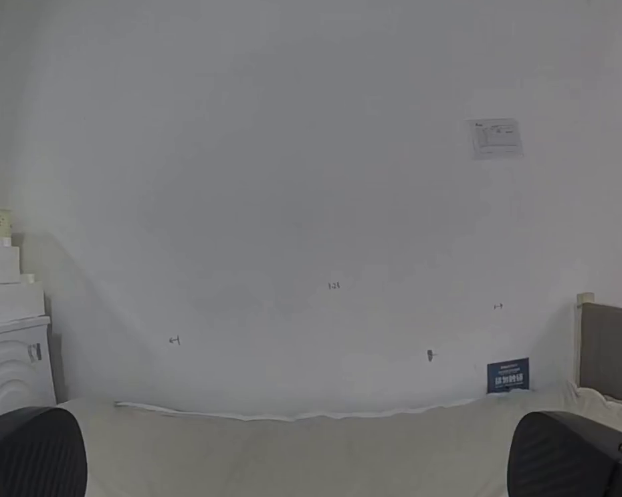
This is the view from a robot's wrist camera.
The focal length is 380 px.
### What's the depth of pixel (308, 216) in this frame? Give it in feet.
4.6 ft

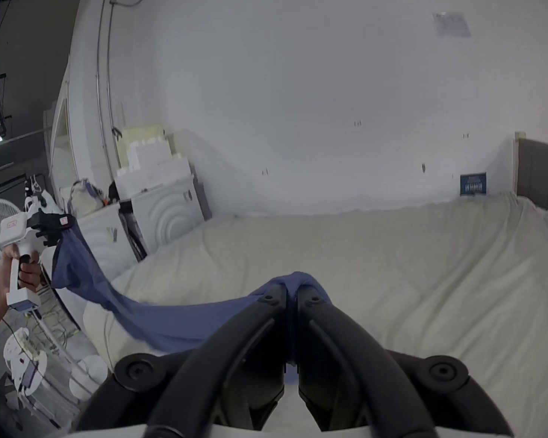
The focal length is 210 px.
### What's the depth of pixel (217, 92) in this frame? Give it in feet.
4.3 ft

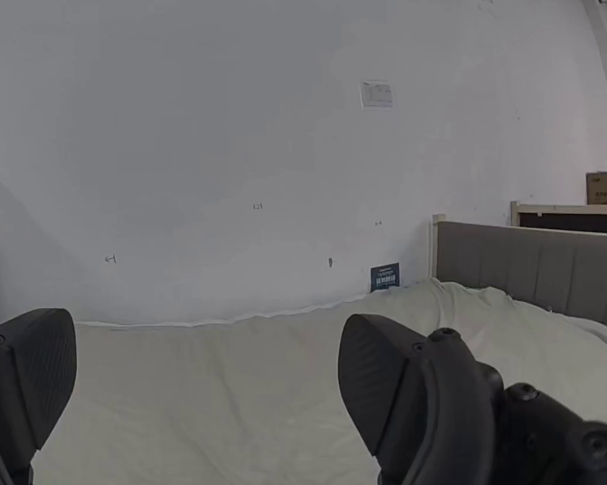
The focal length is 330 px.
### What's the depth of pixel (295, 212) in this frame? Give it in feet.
4.8 ft

